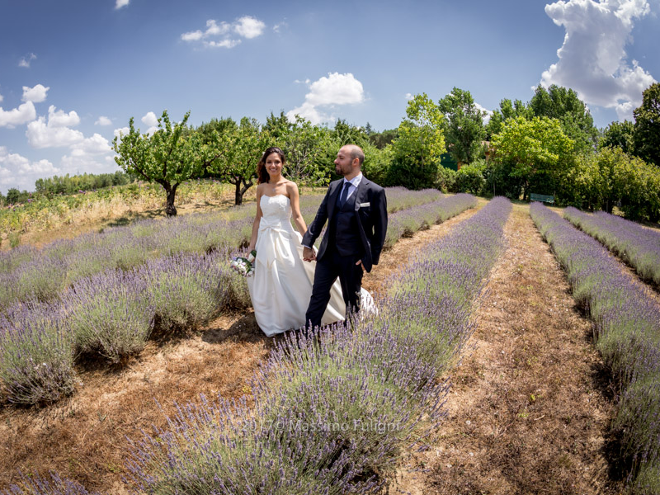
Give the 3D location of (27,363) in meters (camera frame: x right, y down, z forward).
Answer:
(-2.37, 0.91, 2.54)

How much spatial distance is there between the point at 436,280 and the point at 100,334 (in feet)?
10.6

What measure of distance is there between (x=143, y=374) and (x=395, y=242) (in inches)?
232

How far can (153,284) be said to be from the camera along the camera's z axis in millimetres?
3555

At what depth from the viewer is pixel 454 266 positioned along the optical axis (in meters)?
3.90

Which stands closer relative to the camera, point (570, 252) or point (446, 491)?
point (446, 491)

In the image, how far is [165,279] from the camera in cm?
361

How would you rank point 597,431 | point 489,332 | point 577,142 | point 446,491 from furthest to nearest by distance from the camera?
point 577,142
point 489,332
point 597,431
point 446,491

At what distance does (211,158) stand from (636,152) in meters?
31.7

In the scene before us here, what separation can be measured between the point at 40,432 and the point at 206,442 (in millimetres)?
1789

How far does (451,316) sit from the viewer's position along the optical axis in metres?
2.83

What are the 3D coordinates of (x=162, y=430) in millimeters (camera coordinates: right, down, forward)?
(-1183, 1294, 2322)

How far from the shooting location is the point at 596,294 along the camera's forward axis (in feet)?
13.7

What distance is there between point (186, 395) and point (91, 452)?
670mm

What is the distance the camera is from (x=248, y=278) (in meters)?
3.79

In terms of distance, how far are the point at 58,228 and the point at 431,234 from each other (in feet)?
40.8

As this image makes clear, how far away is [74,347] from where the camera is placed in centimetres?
296

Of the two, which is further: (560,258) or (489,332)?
(560,258)

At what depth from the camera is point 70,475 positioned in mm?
1949

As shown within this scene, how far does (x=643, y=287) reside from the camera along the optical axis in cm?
514

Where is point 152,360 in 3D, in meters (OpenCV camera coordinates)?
(-1.71, 1.09, 3.15)

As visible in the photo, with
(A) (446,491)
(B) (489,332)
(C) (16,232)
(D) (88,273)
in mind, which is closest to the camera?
(A) (446,491)

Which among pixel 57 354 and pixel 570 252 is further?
pixel 570 252
